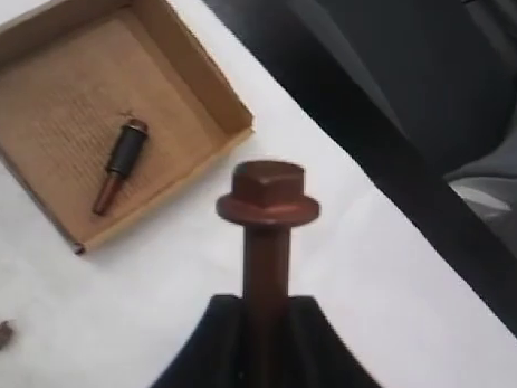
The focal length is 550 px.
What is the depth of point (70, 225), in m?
0.381
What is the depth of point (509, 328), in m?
0.510
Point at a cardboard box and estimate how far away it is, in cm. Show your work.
Location: (42, 97)
Edge pixels: (35, 9), (168, 196)
Size in pixels = √((168 − 35)² + (196 − 9)²) = 229 px
Physical size ≈ 15.2 cm
Distance = focal length × physical size ÷ size in pixels = 550 × 15.2 ÷ 229 = 36.5 cm
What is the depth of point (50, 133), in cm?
39.1
